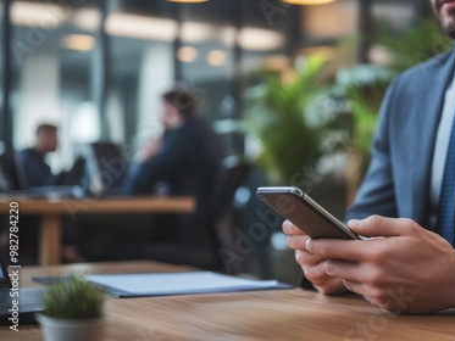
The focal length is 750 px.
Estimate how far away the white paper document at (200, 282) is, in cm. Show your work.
Edge pixels: (102, 285), (276, 280)
Physical size ≈ 33.8 cm
Apparent size = √((276 - 102)² + (285 - 280)²) = 174 px
Depth = focal length × physical size / apparent size = 750 × 33.8 / 174 = 145.7 cm
